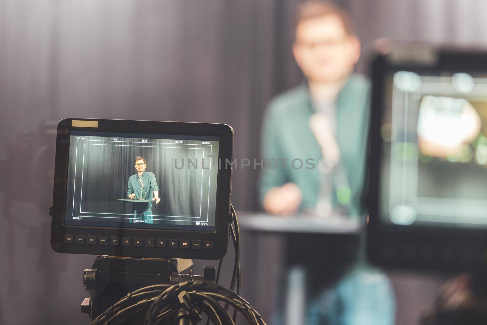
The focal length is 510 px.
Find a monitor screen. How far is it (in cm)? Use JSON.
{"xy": [141, 181], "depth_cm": 54.5}
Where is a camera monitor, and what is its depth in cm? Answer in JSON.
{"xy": [142, 188], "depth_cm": 54.5}
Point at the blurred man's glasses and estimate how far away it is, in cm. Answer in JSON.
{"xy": [322, 43], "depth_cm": 127.6}
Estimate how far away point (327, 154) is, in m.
1.279
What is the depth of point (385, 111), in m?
0.395
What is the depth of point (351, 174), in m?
1.250
